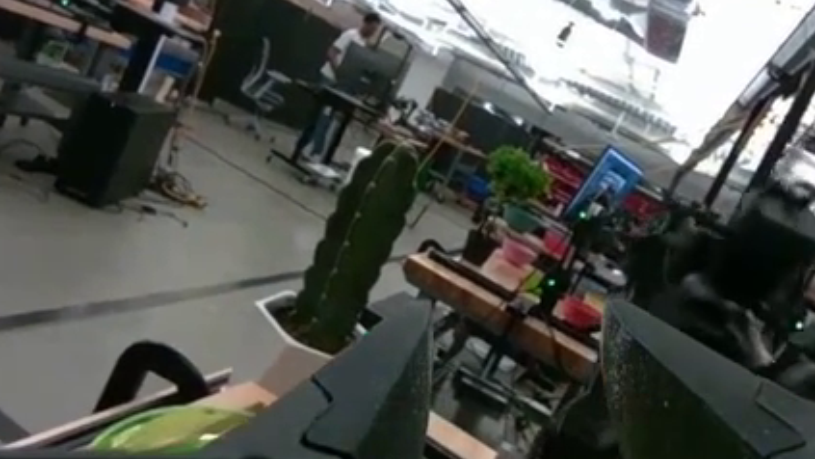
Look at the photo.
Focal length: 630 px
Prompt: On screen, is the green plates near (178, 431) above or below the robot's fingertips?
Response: Below.

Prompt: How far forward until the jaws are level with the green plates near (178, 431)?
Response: About 19.0 cm.

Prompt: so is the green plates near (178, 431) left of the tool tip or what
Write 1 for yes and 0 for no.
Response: 1

